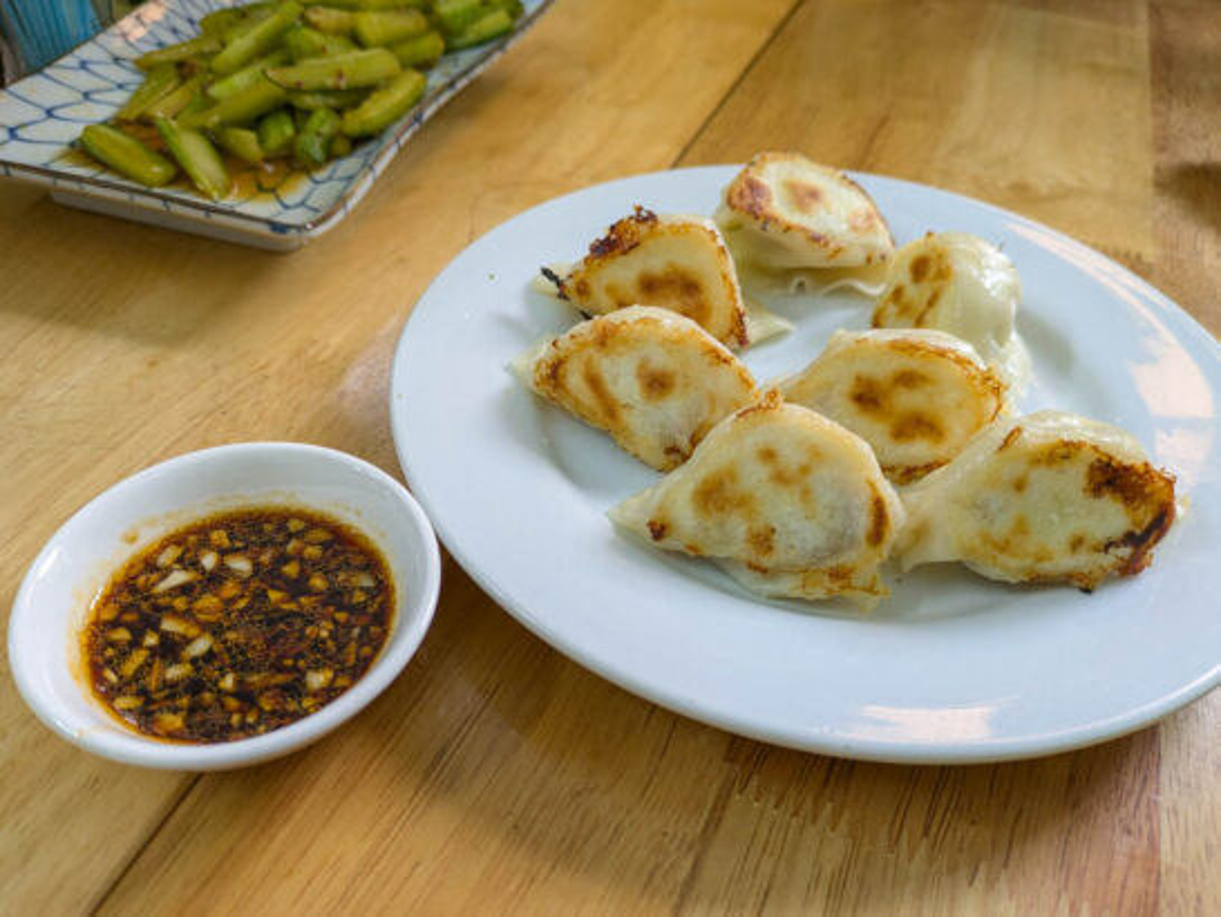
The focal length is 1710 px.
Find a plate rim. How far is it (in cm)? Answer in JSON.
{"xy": [777, 734], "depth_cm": 41.3}
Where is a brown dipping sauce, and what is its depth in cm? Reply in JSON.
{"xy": [238, 625], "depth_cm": 43.3}
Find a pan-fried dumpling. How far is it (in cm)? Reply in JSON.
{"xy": [777, 504], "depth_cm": 46.7}
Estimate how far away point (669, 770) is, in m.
0.44
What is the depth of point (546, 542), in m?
0.46
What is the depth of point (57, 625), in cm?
42.0
